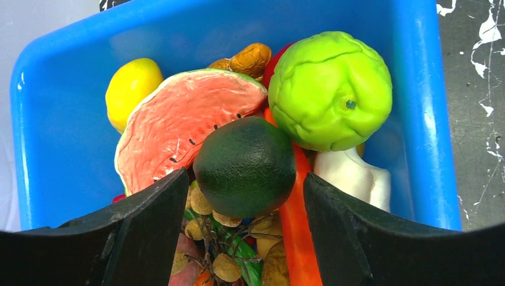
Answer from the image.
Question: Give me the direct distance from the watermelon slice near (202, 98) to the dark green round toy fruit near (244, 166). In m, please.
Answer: 0.079 m

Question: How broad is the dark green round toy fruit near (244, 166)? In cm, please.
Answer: 5.3 cm

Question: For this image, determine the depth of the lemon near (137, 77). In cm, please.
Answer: 20.9 cm

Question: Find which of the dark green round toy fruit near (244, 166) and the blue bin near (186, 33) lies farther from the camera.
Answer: the blue bin

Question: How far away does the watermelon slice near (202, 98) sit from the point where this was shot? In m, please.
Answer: 0.182 m

